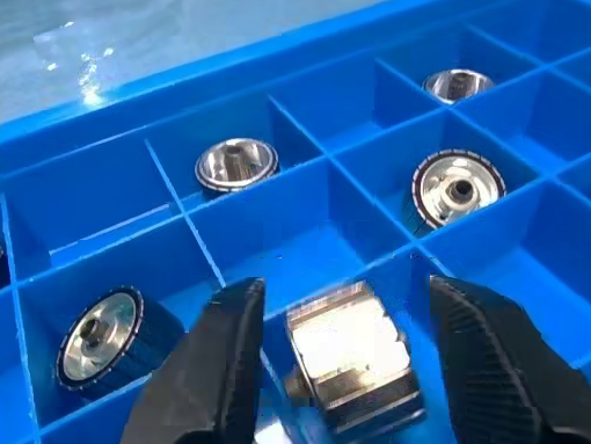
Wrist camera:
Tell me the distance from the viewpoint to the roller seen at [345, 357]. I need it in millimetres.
About 108 millimetres.

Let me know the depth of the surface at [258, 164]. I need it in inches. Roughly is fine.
About 7 inches.

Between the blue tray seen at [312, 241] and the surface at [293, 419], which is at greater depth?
The blue tray seen at [312, 241].

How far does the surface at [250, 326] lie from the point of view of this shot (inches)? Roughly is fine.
About 3 inches.

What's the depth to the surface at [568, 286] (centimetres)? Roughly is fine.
About 16 centimetres.

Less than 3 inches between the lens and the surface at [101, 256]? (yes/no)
No.

